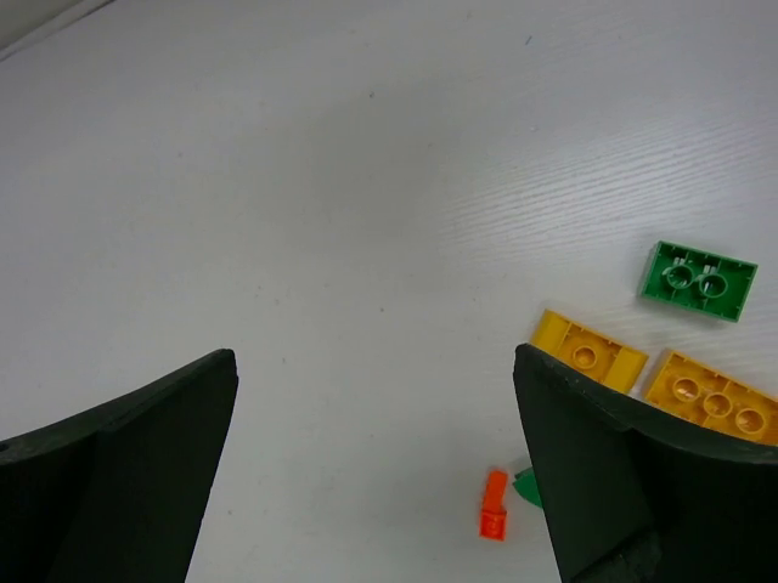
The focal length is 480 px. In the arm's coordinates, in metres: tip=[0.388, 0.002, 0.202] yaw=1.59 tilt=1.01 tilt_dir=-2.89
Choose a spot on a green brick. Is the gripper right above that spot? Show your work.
Green brick: at (695, 279)
Where the gripper would land: (477, 347)
Gap right in the picture ≈ 0.123 m
Gap up in the picture ≈ 0.036 m
Picture right, in the arm's axes = (cos(yaw), sin(yaw)) = (cos(1.59), sin(1.59)) = (-0.019, 1.000)
Picture up, in the arm's axes = (-sin(yaw), cos(yaw)) = (-1.000, -0.019)
Move = gap right × picture right + gap up × picture up = 0.123 × (-0.019, 1.000) + 0.036 × (-1.000, -0.019) = (-0.038, 0.122) m
Target = tip + move = (0.388, 0.002) + (-0.038, 0.122) = (0.350, 0.124) m
Length of the move = √((-0.038)² + 0.122²) = 0.128 m
Lined up (within 0.02 m)? 0.128 ≥ 0.02, so no
